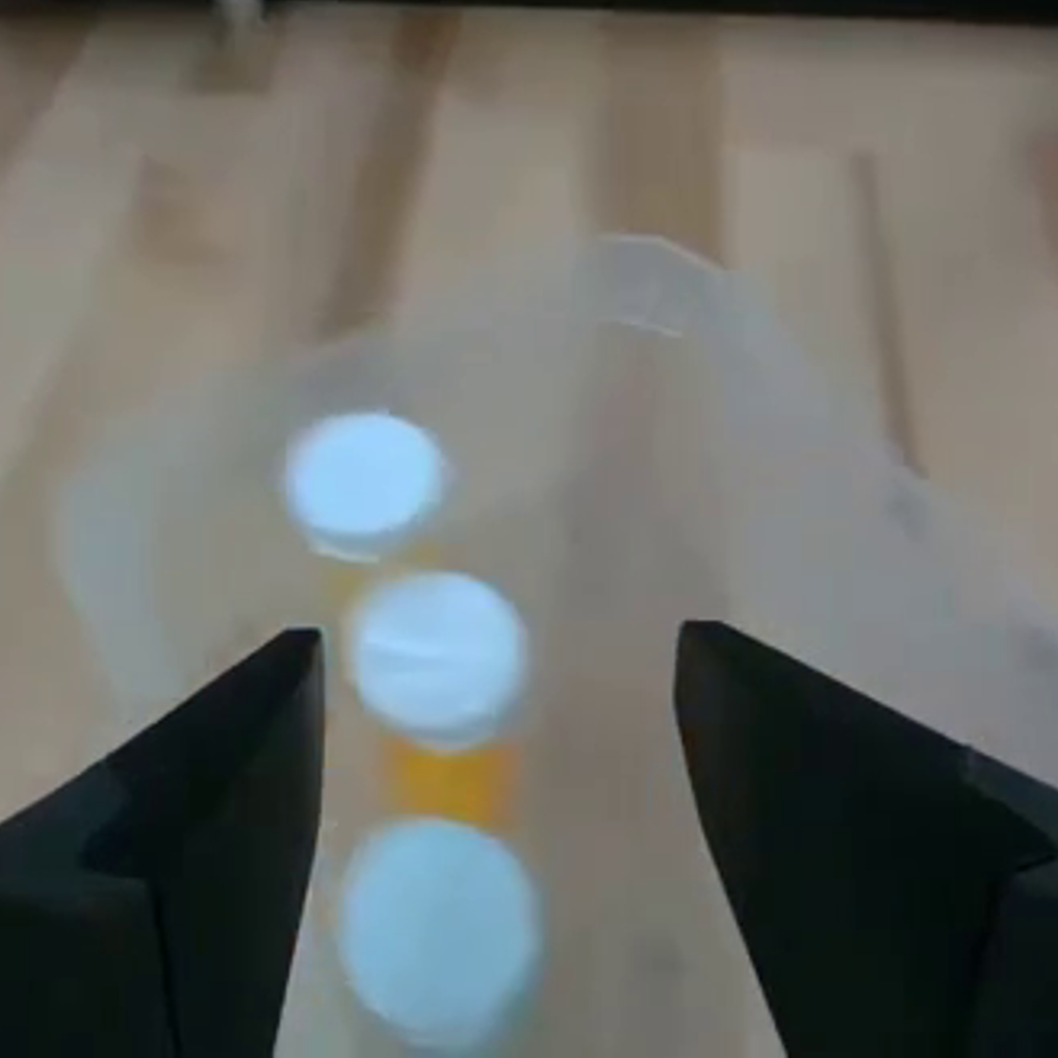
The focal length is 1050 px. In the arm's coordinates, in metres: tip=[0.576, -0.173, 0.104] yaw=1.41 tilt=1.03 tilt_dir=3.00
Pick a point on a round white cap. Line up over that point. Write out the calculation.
Round white cap: pixel (435, 628)
Spot straight below the gripper: (480, 813)
Error right in the picture: about -0.005 m
Error up in the picture: about 0.027 m
Picture right, in the arm's axes = (cos(yaw), sin(yaw)) = (cos(1.41), sin(1.41)) = (0.160, 0.987)
Picture up, in the arm's axes = (-sin(yaw), cos(yaw)) = (-0.987, 0.160)
Move = error right * picture right + error up * picture up = -0.005 * (0.160, 0.987) + 0.027 * (-0.987, 0.160) = (-0.027, -0.001) m
New position = tip + move = (0.576, -0.173) + (-0.027, -0.001) = (0.549, -0.174) m
Length of the move = sqrt((-0.027)^2 + (-0.001)^2) = 0.027 m
Lined up before the move (within 0.02 m)? 0.027 >= 0.02, so no
